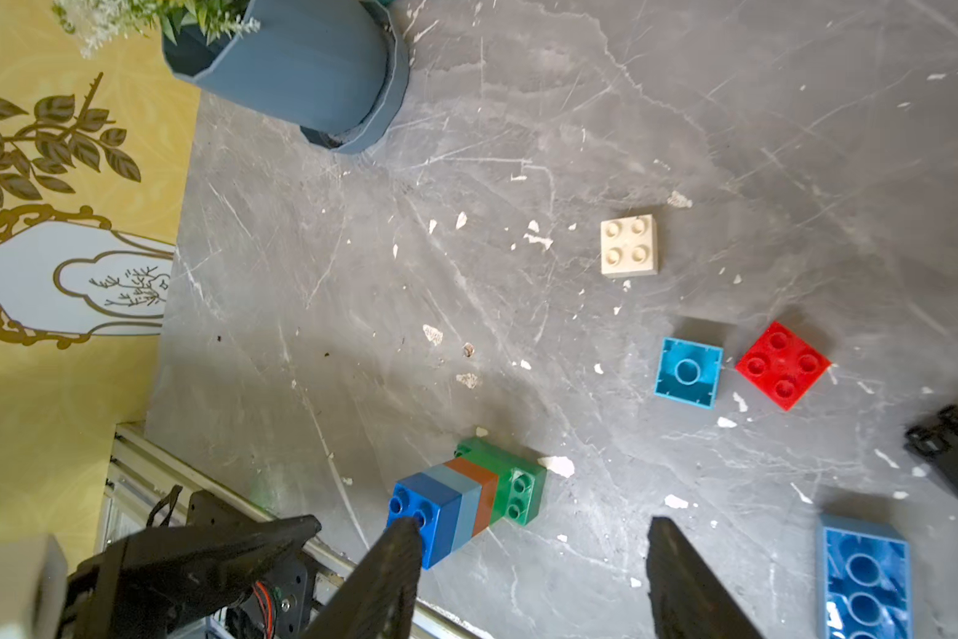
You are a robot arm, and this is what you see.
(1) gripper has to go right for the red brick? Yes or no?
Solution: yes
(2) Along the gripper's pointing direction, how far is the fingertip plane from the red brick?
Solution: 11.7 cm more.
